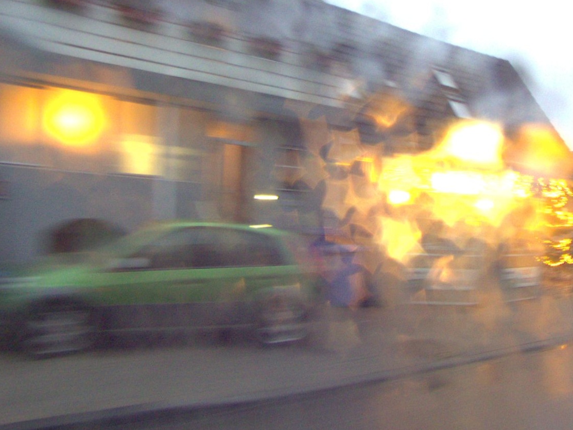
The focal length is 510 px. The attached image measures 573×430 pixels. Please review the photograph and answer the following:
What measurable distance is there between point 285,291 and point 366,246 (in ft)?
10.3

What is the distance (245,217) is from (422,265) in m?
4.04

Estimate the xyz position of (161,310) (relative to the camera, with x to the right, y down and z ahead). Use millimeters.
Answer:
(-1366, 1018, 5720)

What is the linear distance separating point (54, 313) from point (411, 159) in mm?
6150

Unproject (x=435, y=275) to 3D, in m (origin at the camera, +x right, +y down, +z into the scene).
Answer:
(2.69, 1.04, 8.92)

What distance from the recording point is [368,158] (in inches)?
349

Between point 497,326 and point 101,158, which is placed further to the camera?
point 101,158

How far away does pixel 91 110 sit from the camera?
8.74m

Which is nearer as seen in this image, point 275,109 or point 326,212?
point 275,109

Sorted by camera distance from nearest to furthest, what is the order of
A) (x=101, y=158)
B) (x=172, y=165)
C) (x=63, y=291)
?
(x=63, y=291) < (x=101, y=158) < (x=172, y=165)

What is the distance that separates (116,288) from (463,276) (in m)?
6.07

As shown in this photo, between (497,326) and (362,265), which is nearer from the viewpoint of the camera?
(497,326)

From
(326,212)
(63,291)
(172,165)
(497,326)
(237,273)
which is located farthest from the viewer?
(326,212)

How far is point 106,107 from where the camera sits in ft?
29.0

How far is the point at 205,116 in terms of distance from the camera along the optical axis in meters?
9.67

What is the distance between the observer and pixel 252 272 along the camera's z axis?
20.0 feet

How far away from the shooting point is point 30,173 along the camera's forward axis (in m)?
8.28

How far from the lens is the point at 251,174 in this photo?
10149mm

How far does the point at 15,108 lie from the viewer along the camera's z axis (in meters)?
8.36

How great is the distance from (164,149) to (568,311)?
7795mm

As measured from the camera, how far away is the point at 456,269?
897cm

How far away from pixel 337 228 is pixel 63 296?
17.2ft

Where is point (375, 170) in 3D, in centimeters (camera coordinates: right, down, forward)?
(159, -77, 897)
